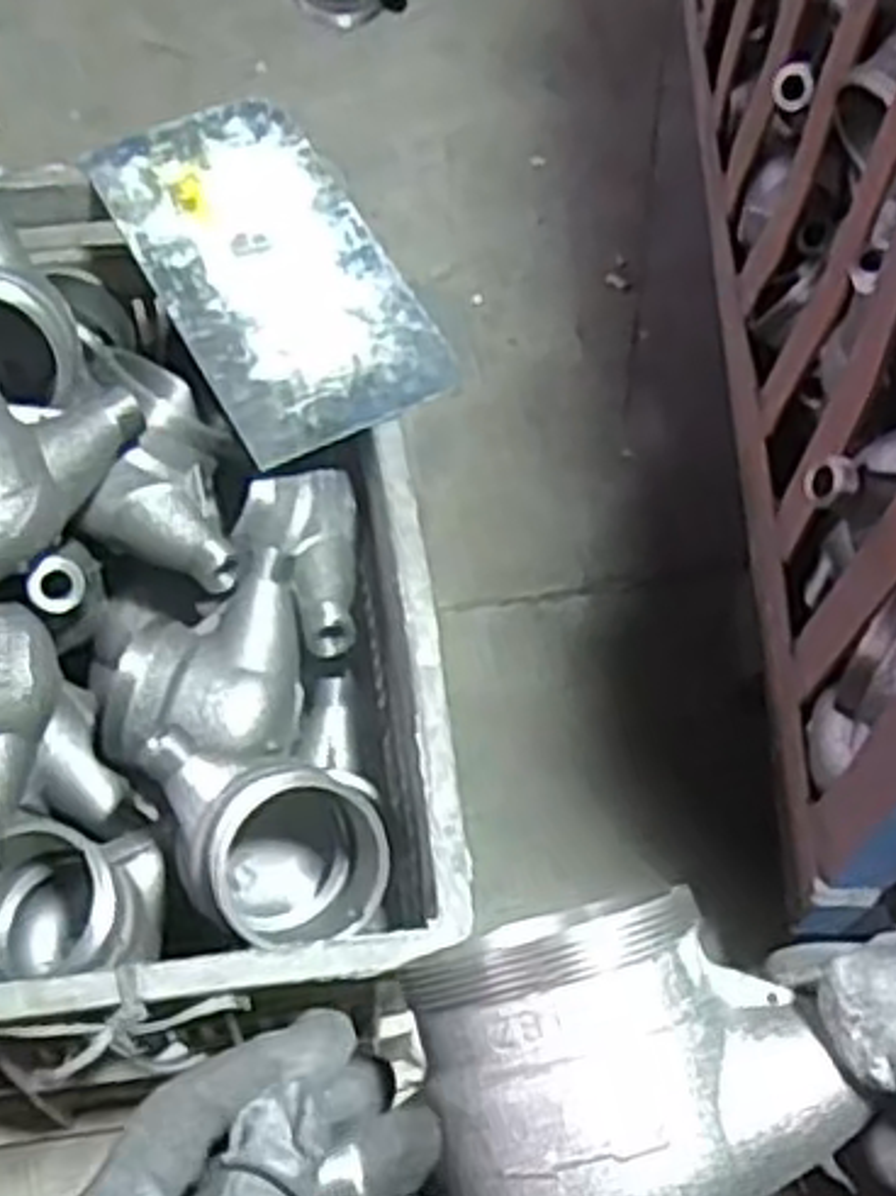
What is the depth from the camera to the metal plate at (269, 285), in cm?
75.4
